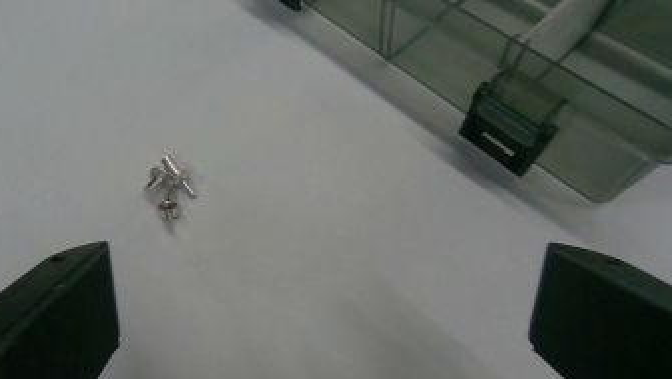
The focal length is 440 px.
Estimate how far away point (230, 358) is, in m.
0.142
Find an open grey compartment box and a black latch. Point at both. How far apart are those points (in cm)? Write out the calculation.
Open grey compartment box: pixel (547, 68), depth ≈ 11.8 cm
Black latch: pixel (503, 126), depth ≈ 13.5 cm
Offset in the image plane ≈ 1.2 cm
Depth offset = 13.5 - 11.8 = 1.7 cm
Straight-line distance = sqrt(offset in the image plane^2 + depth offset^2) = sqrt(1.2^2 + 1.7^2) = 2.1 cm
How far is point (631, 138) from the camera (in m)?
0.113
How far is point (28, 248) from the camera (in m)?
0.169
